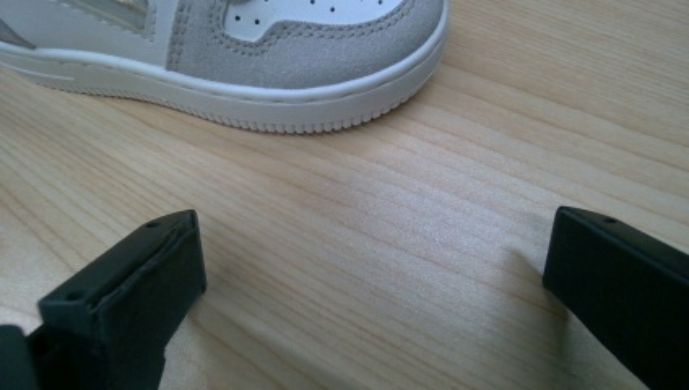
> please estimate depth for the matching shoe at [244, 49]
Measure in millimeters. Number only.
98
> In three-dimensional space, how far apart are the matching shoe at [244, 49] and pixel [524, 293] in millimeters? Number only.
102
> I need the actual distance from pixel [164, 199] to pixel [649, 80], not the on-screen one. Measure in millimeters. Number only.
178
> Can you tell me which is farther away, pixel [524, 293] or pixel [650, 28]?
pixel [650, 28]
